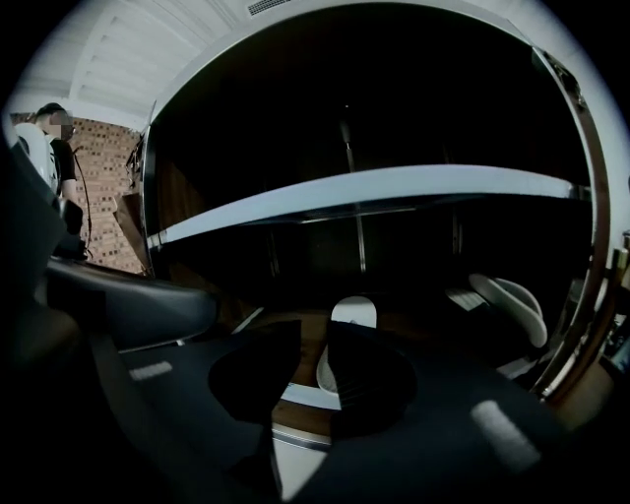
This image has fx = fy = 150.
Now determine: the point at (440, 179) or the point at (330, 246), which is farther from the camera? the point at (330, 246)
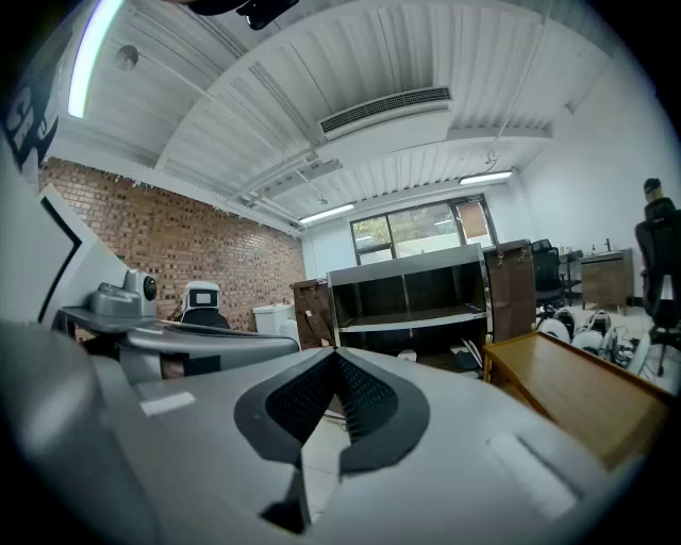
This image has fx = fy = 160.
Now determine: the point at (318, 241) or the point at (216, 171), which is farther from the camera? the point at (318, 241)
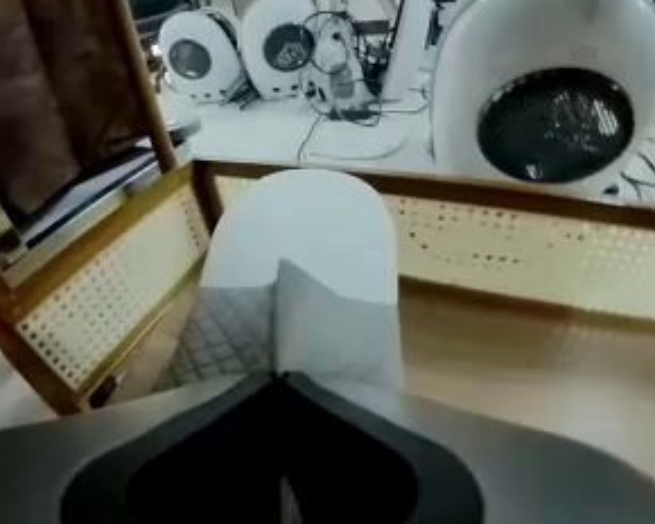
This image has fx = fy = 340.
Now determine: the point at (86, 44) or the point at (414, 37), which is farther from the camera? the point at (414, 37)
